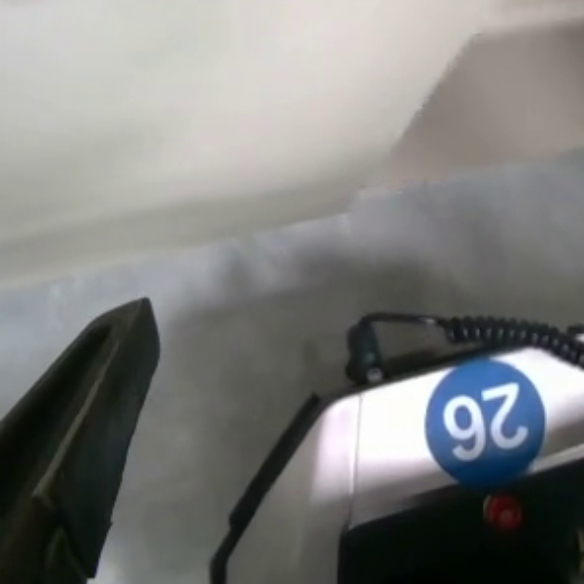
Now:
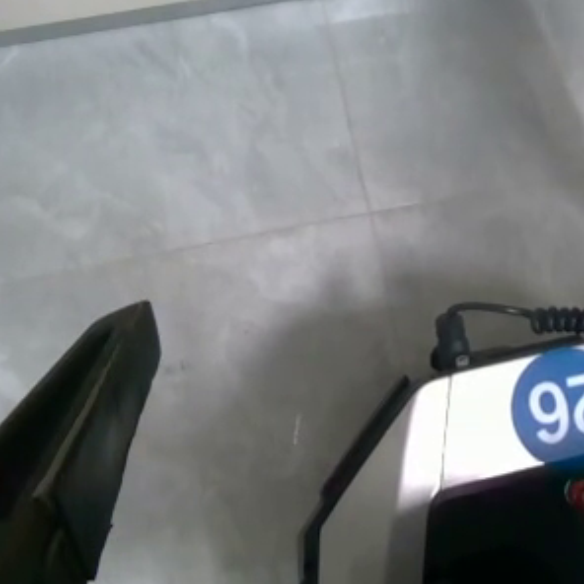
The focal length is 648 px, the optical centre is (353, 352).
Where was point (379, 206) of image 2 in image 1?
hidden
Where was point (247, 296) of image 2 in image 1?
hidden
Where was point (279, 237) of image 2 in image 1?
hidden
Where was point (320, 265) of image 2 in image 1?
hidden
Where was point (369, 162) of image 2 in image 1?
hidden
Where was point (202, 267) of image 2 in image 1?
hidden
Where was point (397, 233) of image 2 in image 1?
hidden
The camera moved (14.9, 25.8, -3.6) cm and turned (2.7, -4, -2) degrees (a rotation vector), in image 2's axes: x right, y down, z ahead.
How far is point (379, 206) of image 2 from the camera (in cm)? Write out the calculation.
Same point in image 1: hidden, so can't triangulate
Depth ≈ 77.1 cm
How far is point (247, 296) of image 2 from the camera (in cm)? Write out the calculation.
Same point in image 1: hidden, so can't triangulate
Depth ≈ 74.9 cm
